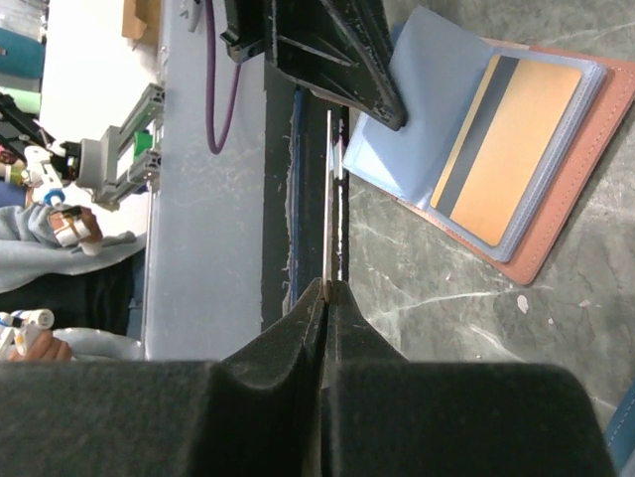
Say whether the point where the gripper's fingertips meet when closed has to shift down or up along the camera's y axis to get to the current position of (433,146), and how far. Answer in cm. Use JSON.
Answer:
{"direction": "up", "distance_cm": 6.8}

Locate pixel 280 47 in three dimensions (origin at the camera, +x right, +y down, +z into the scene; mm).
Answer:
(-20, -103, 233)

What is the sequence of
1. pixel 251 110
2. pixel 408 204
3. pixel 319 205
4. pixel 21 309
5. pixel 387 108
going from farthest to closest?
pixel 21 309 > pixel 251 110 > pixel 319 205 > pixel 408 204 > pixel 387 108

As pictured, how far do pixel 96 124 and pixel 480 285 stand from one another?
261.4cm

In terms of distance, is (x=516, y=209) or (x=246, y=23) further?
(x=246, y=23)

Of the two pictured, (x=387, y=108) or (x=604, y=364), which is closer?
(x=604, y=364)

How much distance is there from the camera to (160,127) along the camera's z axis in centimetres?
78.3

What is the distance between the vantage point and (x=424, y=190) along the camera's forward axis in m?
0.25

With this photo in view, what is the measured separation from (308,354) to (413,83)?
0.572 feet

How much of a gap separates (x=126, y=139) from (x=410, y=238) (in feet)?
2.76

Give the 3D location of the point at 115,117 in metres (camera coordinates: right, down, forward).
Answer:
(-1.117, -0.670, 2.454)

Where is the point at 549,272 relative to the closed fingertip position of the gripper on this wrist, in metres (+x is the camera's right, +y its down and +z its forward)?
(0.103, -0.002, 0.043)

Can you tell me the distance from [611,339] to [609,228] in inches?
1.81

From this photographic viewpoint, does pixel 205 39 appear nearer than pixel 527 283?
No

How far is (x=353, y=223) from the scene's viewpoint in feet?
1.03

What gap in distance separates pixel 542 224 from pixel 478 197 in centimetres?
3.4

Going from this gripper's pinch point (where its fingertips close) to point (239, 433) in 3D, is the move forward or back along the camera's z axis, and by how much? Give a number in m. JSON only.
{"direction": "back", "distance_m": 0.106}

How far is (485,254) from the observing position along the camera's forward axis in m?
0.21

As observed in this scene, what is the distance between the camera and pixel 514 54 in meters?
0.21

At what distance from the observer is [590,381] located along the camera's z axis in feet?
0.57

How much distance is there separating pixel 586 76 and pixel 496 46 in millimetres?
58

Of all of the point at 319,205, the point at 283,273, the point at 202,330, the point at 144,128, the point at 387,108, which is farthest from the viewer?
the point at 144,128

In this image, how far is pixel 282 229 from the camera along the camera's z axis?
1.275 feet

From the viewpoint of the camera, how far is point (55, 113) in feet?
7.63

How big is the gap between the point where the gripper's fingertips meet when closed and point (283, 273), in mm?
233

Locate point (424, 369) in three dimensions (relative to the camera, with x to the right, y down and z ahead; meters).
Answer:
(0.008, 0.010, 0.032)

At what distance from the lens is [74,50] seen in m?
2.41
